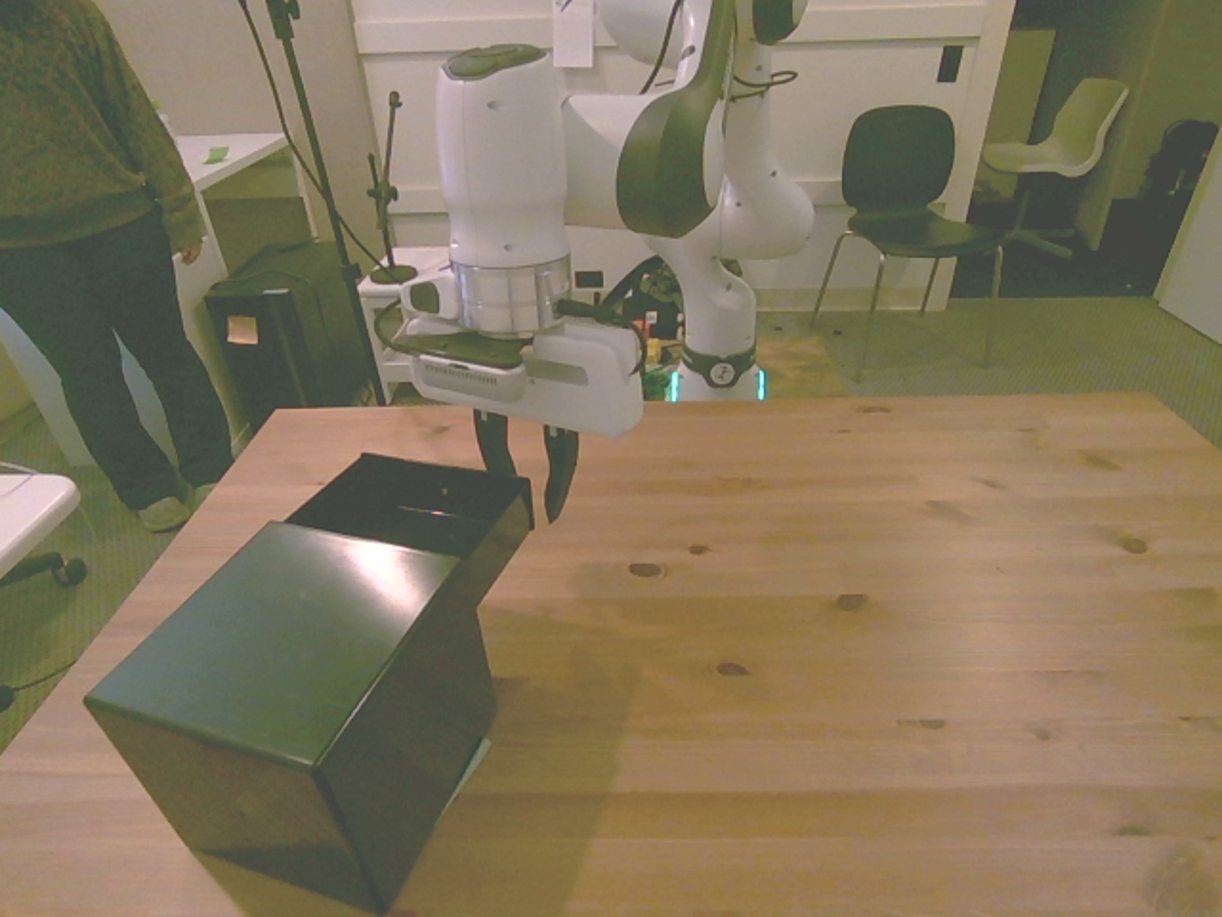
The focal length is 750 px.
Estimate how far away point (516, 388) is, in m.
0.566
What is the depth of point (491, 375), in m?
0.573
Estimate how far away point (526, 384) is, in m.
0.561
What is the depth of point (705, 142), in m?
0.509
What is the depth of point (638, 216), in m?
0.535
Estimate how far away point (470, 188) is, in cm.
47.8
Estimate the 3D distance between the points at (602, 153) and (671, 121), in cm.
5.2
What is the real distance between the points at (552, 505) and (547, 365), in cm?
12.4
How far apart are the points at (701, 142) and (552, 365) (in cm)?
18.3
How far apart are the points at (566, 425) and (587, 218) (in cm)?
15.4
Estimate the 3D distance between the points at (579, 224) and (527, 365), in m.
0.117
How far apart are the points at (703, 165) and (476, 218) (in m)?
0.158
